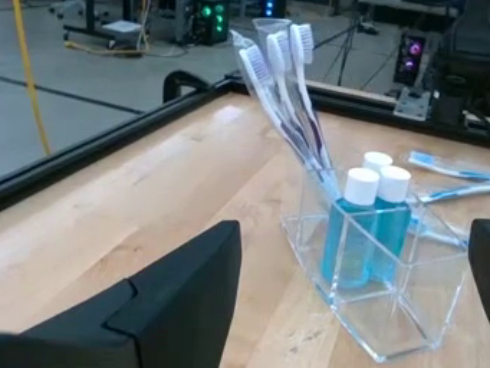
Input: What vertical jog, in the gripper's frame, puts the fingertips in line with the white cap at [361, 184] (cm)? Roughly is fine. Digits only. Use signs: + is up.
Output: -8
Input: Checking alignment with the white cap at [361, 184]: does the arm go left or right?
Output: right
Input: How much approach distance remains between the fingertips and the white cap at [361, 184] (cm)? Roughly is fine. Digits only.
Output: 21
